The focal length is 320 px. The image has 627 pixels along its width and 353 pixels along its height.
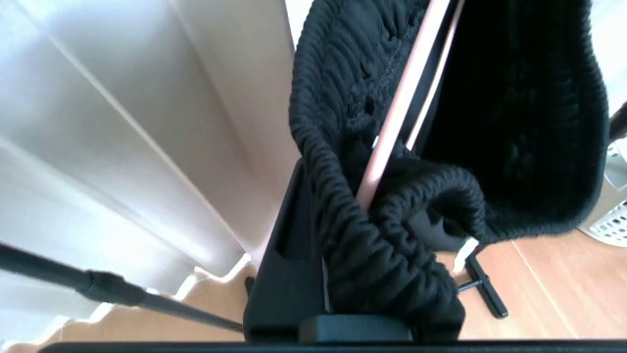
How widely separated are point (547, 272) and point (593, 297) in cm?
13.8

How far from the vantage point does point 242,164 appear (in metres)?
0.61

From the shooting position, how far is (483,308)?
3.449 feet

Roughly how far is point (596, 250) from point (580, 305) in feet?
0.71

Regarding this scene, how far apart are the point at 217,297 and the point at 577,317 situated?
3.909 ft

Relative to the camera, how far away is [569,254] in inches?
43.63

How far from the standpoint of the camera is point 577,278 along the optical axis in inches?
41.95

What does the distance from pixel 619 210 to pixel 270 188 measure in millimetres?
1052

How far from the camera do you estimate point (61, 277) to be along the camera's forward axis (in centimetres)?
30.4

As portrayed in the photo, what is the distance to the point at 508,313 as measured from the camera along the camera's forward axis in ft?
3.39

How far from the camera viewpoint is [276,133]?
58.7 cm

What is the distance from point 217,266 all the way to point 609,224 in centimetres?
127.3

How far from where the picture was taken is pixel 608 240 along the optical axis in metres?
1.08

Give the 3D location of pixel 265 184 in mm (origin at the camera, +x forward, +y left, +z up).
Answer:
(707, 98, -15)

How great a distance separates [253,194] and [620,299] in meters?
1.22

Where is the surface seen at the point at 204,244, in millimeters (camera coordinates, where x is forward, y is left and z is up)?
(869, 286, -181)

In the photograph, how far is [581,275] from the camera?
3.509 feet

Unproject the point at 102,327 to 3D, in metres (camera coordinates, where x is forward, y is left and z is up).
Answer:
(1.159, 0.754, -0.546)
